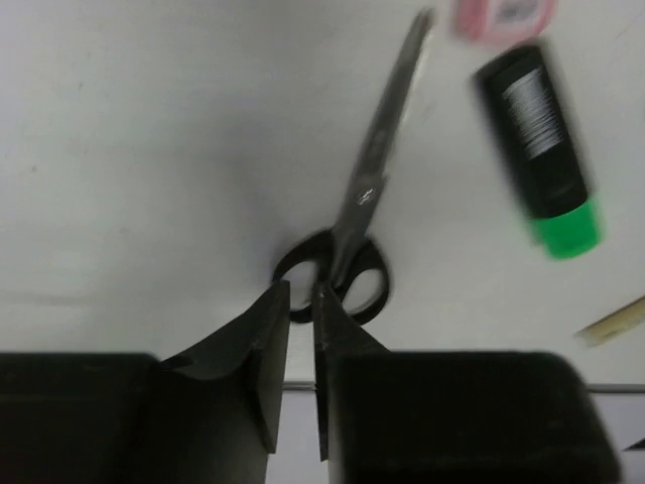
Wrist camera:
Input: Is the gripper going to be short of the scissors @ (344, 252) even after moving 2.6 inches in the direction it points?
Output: no
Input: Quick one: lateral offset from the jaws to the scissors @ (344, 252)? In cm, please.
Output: 1.9 to the right
